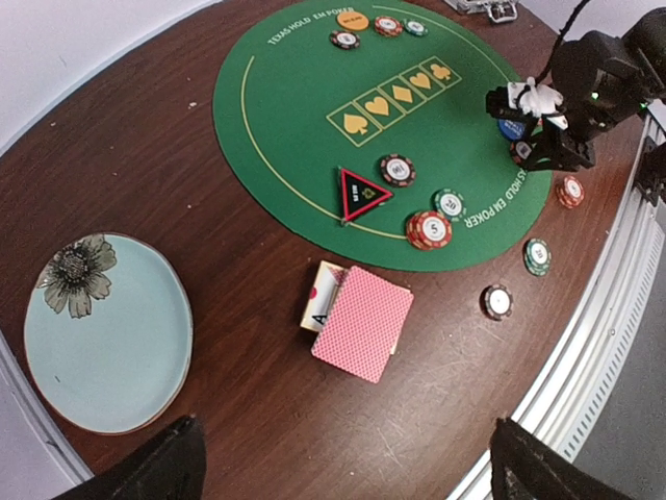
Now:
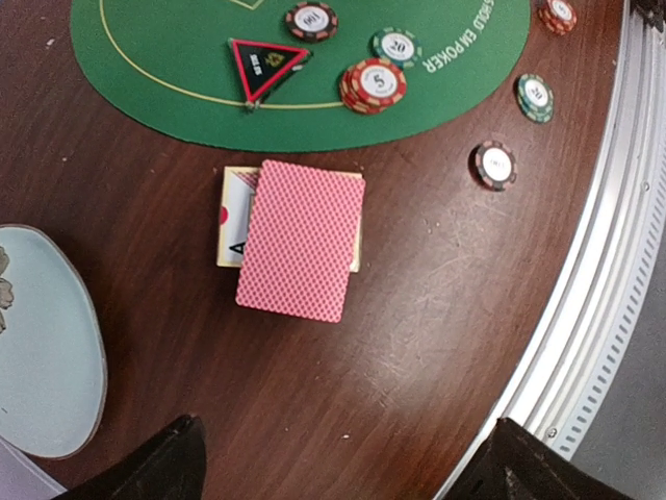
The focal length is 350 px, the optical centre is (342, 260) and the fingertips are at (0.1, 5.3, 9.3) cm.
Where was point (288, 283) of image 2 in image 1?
[350, 350]
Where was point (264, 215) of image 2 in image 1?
[346, 301]
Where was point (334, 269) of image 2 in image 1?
[381, 348]
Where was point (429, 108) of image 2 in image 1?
[461, 254]
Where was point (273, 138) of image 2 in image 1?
[355, 249]
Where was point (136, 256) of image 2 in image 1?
[233, 301]
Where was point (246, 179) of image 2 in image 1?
[334, 273]
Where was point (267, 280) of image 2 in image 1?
[337, 344]
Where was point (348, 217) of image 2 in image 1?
[398, 316]
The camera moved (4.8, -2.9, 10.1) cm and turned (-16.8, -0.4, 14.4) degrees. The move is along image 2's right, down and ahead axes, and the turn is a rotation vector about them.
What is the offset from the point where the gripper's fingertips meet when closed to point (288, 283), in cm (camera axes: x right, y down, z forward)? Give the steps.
Same point in image 1: (350, 350)
Lens distortion: small
With the camera's turn undone = (350, 350) rotated by (16.8, 0.4, -14.4) degrees = (361, 242)
Shift in x = 361 - 288 = 73 px
Pixels from centre = 361 - 342 = 19 px
Depth = (focal length * move right - pixels from centre * move ahead) / shift = (350 * 4.8 - 19 * 10.1) / 73 = (1680 - 191.9) / 73 = 1488.1 / 73 = 20.4 cm
Right of the camera = (x - centre x) * depth / focal length = (288 - 342) * 20.4 / 350 = -3.1 cm
Down from the camera = (y - centre y) * depth / focal length = (283 - 260) * 20.4 / 350 = 1.3 cm
Offset = (right, down, depth) - fingertips = (-3.1, 1.3, 20.4) - (0.1, 5.3, 9.3) = (-3.2, -4.0, 11.1) cm
Between the fingers? no
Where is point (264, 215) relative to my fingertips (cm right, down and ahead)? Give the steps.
Same point in image 1: (346, 301)
Lens distortion: small
With the camera's turn undone = (346, 301) rotated by (16.8, 0.4, -14.4) degrees = (346, 196)
Shift in x = 346 - 264 = 82 px
Pixels from centre = 346 - 342 = 4 px
Depth = (focal length * move right - pixels from centre * move ahead) / shift = (350 * 4.8 - 4 * 10.1) / 82 = (1680 - 40.4) / 82 = 1639.6 / 82 = 20.0 cm
Right of the camera = (x - centre x) * depth / focal length = (264 - 342) * 20.0 / 350 = -4.5 cm
Down from the camera = (y - centre y) * depth / focal length = (215 - 260) * 20.0 / 350 = -2.6 cm
Offset = (right, down, depth) - fingertips = (-4.5, -2.6, 20.0) - (0.1, 5.3, 9.3) = (-4.6, -7.9, 10.7) cm
Between the fingers? no
